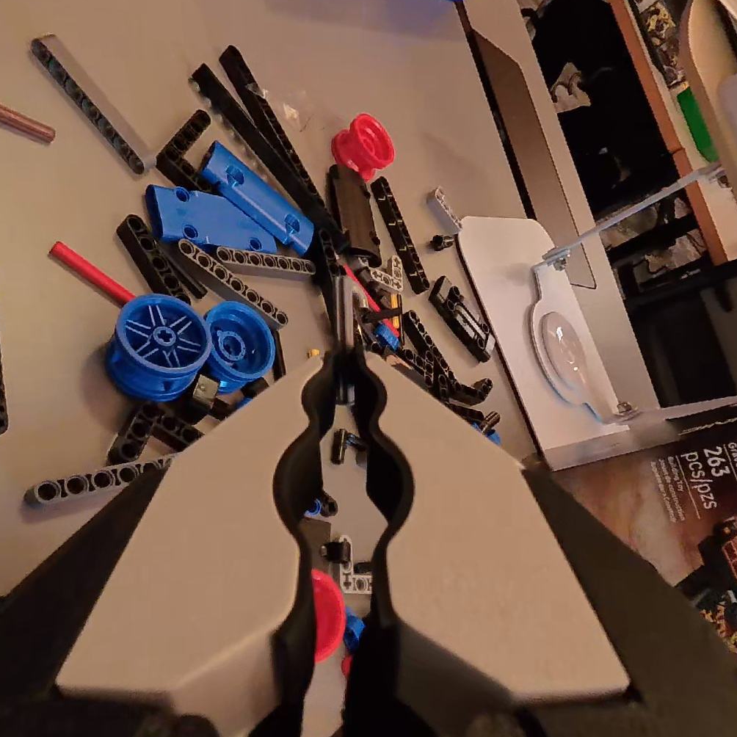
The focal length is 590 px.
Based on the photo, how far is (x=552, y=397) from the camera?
43.2 cm

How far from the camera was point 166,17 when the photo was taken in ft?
0.918

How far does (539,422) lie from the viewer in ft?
1.328

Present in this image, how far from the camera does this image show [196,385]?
0.202 metres

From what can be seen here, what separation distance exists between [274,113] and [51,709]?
0.306m

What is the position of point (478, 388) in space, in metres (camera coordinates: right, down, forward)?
(0.063, 0.013, 0.353)

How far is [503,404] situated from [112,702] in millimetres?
347

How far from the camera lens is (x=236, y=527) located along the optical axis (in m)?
0.081

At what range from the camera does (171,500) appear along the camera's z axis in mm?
85

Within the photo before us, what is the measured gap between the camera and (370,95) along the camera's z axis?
39.6 cm

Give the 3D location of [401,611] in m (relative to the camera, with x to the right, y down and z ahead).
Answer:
(0.004, 0.030, 0.070)

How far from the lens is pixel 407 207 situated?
38.3 centimetres

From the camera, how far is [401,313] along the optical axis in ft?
1.059

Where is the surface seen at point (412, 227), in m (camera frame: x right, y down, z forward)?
(0.026, -0.086, 0.379)
